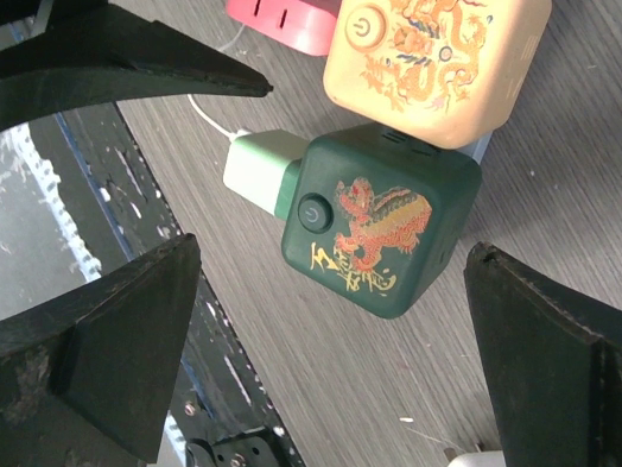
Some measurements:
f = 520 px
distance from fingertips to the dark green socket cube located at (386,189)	3.7 centimetres.
